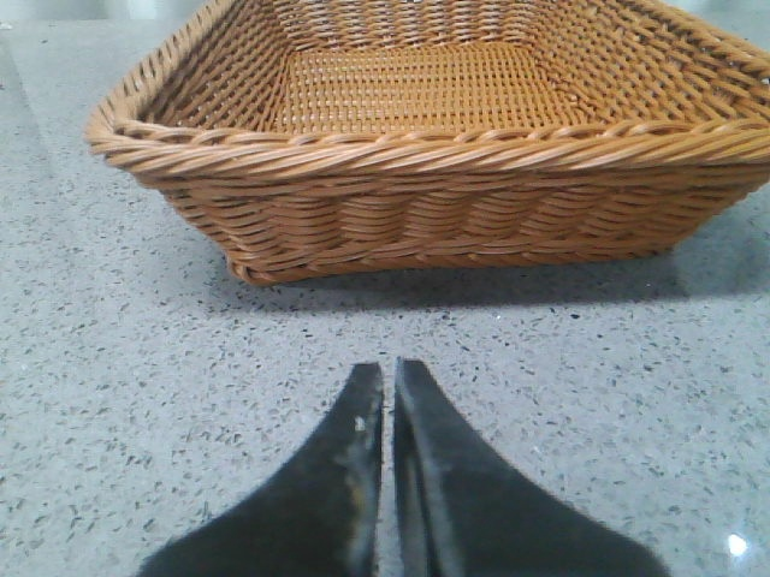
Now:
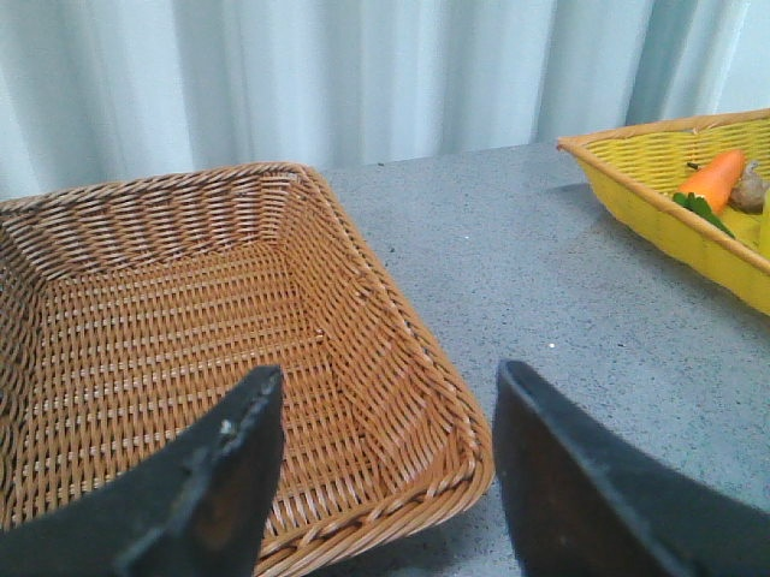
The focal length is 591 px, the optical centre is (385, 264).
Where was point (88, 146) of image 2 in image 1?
out of view
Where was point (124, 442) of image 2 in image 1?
hidden
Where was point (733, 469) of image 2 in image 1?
out of view
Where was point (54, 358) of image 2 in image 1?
[302, 96]
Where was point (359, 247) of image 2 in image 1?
out of view
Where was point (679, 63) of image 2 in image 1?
out of view
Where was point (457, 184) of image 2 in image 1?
[731, 30]
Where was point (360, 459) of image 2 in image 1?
hidden
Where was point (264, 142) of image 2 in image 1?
out of view
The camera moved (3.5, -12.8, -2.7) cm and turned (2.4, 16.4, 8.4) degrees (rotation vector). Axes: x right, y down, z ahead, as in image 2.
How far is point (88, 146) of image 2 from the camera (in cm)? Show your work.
Match in image 1: out of view, so can't triangulate
Depth by eye: about 59.5 cm
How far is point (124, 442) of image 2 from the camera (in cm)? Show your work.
Match in image 1: hidden, so can't triangulate
Depth by eye: about 30.6 cm
